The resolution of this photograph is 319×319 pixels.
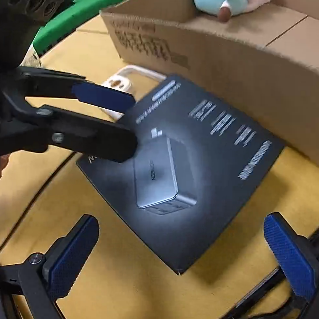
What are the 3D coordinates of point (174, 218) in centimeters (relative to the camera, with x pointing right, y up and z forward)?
(0.7, -3.0, 10.0)

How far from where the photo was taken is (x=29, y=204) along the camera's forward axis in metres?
0.205

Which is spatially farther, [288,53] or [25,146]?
[288,53]

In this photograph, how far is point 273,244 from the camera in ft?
0.285

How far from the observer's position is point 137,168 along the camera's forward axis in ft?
0.370

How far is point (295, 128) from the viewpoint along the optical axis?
0.118 m

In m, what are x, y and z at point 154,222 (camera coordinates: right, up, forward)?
(-0.003, -0.033, 0.102)

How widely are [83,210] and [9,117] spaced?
0.123 metres

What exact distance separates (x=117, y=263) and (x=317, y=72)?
184 millimetres

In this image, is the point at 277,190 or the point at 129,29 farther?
the point at 129,29

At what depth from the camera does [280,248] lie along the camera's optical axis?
78 millimetres

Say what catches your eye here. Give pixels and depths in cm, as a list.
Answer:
- yellow bench (278,191): 13.2 cm

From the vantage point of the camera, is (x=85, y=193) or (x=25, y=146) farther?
(x=85, y=193)

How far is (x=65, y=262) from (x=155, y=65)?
0.671 feet

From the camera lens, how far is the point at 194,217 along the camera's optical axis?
9.8cm

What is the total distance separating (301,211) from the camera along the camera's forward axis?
4.65 inches

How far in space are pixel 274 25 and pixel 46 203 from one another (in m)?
0.404

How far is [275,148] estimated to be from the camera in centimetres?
10.1
